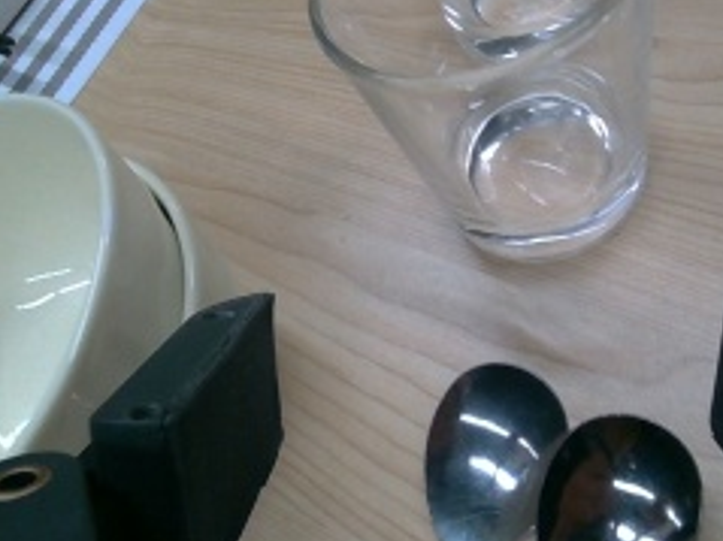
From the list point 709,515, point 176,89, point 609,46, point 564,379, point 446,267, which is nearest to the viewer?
point 609,46

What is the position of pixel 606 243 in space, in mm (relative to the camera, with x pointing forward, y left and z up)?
(184, -71, 8)

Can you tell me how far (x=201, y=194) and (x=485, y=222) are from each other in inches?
4.98

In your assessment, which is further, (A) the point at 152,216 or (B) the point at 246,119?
(B) the point at 246,119

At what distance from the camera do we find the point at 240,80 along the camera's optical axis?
0.28m

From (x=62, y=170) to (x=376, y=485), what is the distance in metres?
0.12

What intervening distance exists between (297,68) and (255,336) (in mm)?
201

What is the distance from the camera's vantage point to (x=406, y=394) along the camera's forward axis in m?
0.19

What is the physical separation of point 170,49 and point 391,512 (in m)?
0.23

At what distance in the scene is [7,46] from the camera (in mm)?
324

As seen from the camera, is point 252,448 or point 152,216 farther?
point 152,216

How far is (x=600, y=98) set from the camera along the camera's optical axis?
5.27 inches

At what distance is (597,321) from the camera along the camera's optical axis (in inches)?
6.91

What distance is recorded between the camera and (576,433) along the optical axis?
14.7 centimetres

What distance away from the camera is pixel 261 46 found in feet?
0.94

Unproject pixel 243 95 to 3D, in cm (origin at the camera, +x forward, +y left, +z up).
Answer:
(27.7, 4.7, 7.1)

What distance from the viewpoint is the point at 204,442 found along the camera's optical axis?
75mm

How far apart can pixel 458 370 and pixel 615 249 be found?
0.188 feet

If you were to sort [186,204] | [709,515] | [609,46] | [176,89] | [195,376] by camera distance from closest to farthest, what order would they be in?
[195,376], [609,46], [709,515], [186,204], [176,89]

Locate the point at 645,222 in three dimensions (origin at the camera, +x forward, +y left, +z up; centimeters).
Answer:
(18.2, -8.2, 1.4)

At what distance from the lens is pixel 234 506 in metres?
0.08

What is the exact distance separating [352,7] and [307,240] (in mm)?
91

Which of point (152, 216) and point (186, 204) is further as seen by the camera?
point (186, 204)
